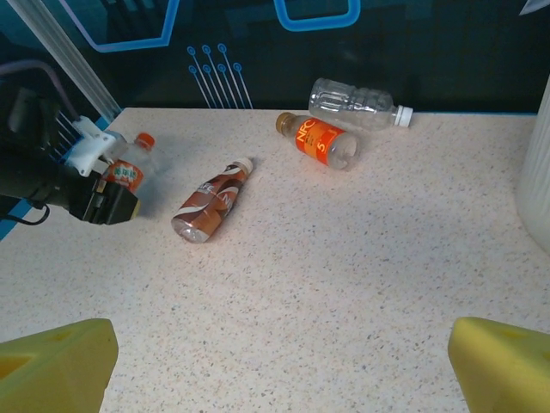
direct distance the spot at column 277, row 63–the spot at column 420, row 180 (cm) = 32.8
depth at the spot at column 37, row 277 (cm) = 55.8
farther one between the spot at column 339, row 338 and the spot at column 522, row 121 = spot at column 522, row 121
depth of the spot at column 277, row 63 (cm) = 60.4
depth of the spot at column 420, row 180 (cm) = 46.9
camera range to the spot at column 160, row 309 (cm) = 45.4
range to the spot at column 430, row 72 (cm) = 51.4
